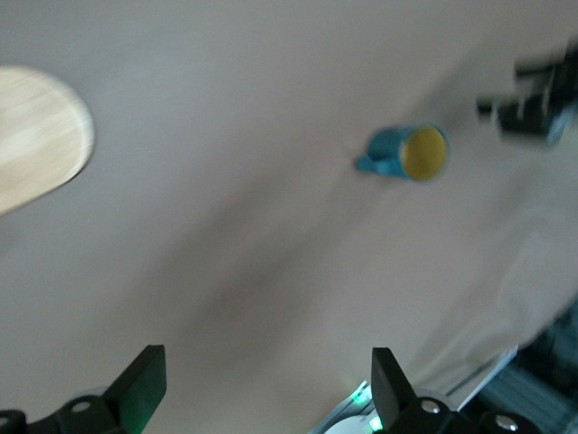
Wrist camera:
[INFO] deeper object, the cup seen at x=411, y=153 vs the surface at x=543, y=184: the surface at x=543, y=184
[INFO] the surface at x=86, y=401 camera distance: 10.6 cm
[INFO] straight-line distance the cup seen at x=411, y=153 to the surface at x=543, y=184: 41.7 cm
[INFO] distant one of the surface at x=423, y=275, the surface at x=116, y=149: the surface at x=423, y=275
[INFO] distance from the surface at x=116, y=149 to the surface at x=86, y=401: 39.4 cm
[INFO] larger camera distance the surface at x=128, y=248 or the surface at x=88, y=27: the surface at x=128, y=248
